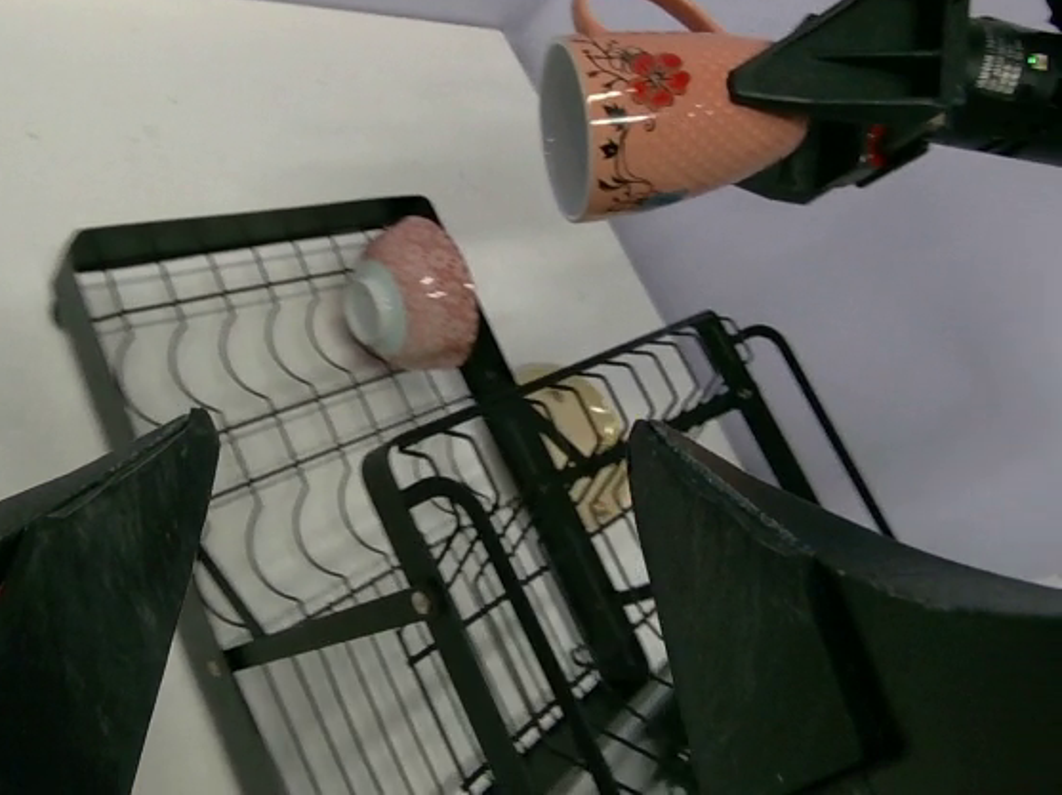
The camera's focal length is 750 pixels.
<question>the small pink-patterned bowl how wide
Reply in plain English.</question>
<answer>Something like 9.3 cm.</answer>
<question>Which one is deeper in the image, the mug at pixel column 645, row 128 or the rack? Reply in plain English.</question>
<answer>The mug, by depth.</answer>
